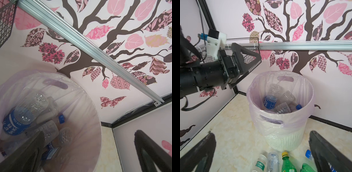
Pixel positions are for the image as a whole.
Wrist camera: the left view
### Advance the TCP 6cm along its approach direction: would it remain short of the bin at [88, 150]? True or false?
True

